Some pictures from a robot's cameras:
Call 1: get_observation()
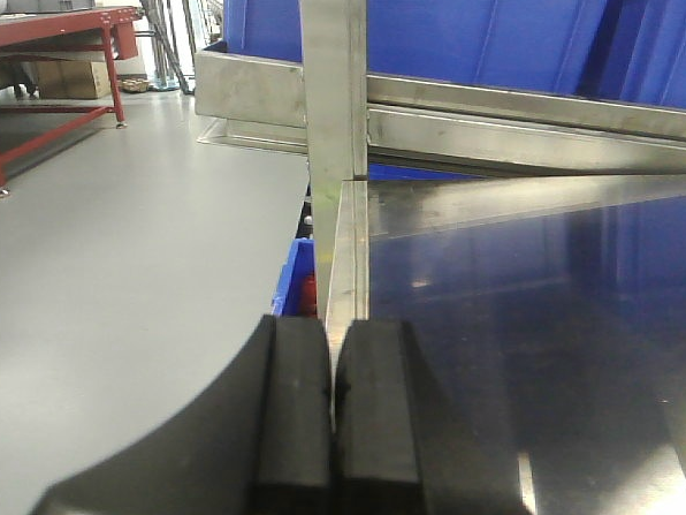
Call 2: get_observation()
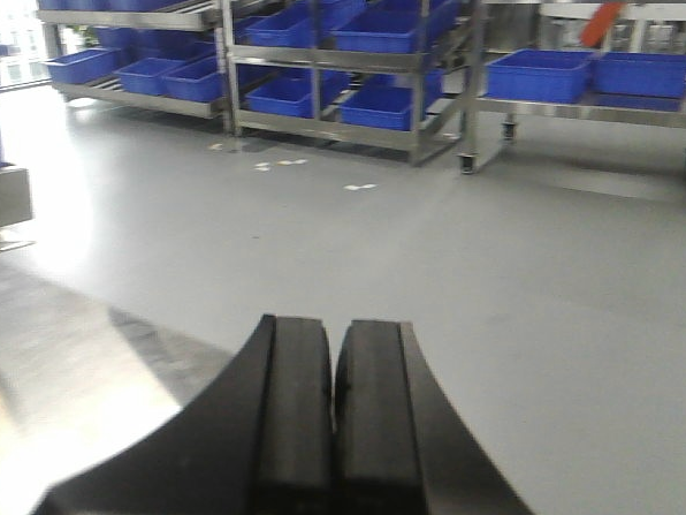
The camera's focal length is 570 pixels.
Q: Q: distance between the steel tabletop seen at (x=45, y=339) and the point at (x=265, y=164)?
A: Close to 269.6 centimetres.
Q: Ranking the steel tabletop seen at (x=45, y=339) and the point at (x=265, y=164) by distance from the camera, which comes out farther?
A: My answer is the point at (x=265, y=164).
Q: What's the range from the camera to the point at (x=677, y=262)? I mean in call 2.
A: Depth: 200.3 centimetres.
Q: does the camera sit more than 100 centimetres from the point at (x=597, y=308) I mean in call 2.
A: yes
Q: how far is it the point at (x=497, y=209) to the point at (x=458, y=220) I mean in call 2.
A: Approximately 20.9 centimetres.
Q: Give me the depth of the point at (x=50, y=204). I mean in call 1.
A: Close to 257.6 centimetres.
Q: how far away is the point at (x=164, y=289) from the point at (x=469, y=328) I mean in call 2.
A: Roughly 98.8 centimetres in a straight line.
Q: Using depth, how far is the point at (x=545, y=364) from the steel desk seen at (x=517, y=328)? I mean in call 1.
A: roughly 3.6 centimetres
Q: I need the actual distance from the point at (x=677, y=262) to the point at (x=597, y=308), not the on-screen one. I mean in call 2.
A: The distance is about 46.4 centimetres.
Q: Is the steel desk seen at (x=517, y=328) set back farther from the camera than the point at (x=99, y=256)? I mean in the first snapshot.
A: no
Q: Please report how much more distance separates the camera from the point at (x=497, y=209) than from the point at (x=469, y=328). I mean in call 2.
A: The point at (x=497, y=209) is 75.3 centimetres farther back.
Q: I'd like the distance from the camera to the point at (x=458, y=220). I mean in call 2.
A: Somewhere near 233.3 centimetres.
